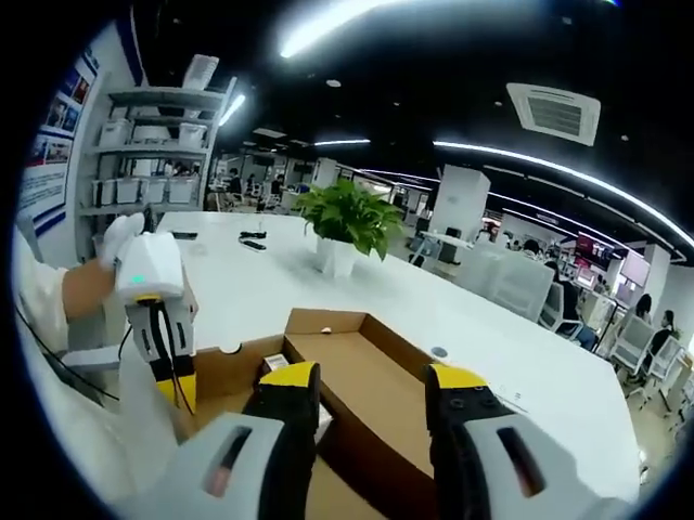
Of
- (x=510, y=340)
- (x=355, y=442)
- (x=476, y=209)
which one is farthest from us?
(x=476, y=209)

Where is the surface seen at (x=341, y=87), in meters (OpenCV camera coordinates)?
(-0.353, -2.496, 2.486)

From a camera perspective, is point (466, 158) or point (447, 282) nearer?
point (447, 282)

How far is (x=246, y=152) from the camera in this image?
15.053 feet

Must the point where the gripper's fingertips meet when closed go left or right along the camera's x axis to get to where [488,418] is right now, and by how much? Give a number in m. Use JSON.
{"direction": "right", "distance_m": 0.030}

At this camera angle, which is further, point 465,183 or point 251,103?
point 465,183

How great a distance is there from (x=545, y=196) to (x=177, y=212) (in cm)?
597.4

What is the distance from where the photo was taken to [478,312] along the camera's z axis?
2.479 ft

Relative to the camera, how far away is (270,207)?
4.788m

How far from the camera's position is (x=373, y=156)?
4975mm

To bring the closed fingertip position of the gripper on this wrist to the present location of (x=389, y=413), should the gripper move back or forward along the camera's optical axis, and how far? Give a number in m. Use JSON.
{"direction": "forward", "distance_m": 0.075}

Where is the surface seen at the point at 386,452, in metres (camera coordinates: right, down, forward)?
(0.018, 0.169, 0.154)

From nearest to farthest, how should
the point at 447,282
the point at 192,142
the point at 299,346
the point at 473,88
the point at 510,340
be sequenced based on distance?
1. the point at 299,346
2. the point at 510,340
3. the point at 447,282
4. the point at 192,142
5. the point at 473,88

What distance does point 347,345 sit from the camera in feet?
1.060

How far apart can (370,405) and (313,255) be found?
31.18 inches

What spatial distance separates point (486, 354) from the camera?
0.490m

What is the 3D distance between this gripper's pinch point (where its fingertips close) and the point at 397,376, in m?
0.193

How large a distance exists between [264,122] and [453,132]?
3960mm

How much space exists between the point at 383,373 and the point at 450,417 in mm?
243

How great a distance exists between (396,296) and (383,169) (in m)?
4.877

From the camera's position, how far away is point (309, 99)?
2.966 meters

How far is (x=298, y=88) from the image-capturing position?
8.593ft

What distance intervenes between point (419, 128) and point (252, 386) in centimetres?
397.9

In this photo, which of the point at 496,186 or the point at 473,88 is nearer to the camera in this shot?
the point at 473,88

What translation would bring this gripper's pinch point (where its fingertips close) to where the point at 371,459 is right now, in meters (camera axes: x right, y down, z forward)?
(-0.006, 0.140, 0.038)

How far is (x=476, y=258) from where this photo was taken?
3.427ft

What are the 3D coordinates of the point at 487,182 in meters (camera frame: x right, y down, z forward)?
(2.845, -1.926, 4.579)
